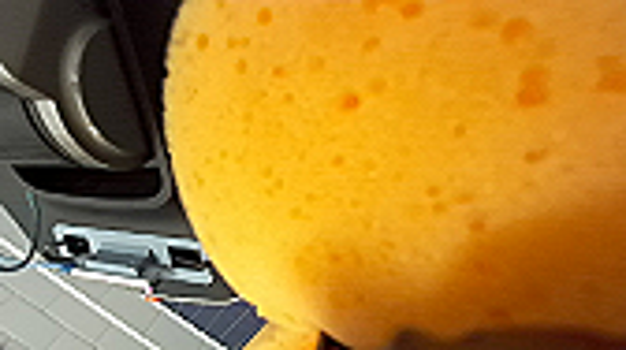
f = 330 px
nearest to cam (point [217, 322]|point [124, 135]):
point [124, 135]
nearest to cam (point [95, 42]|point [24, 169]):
point [95, 42]
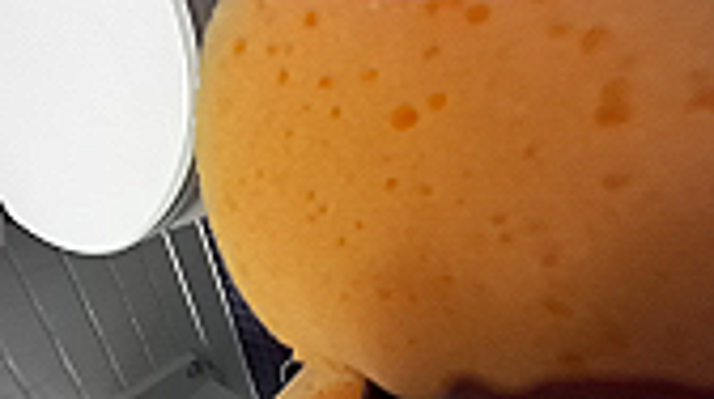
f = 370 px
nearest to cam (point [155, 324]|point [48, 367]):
point [48, 367]
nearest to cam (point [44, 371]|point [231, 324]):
point [44, 371]
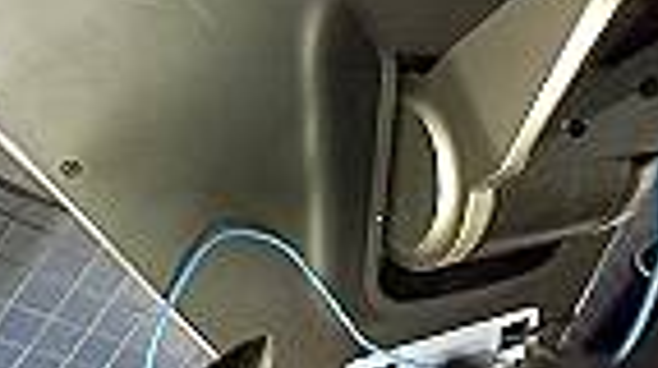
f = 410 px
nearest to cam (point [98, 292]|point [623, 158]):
point [623, 158]
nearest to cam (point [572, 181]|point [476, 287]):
point [572, 181]
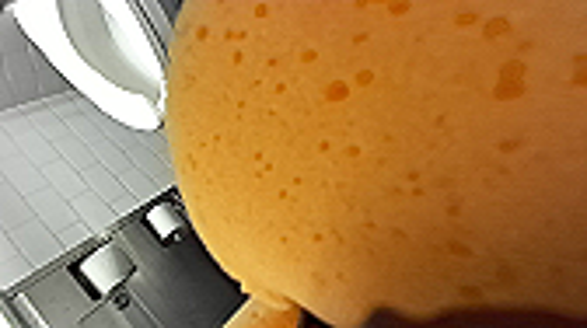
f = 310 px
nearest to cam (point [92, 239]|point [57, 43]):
point [57, 43]
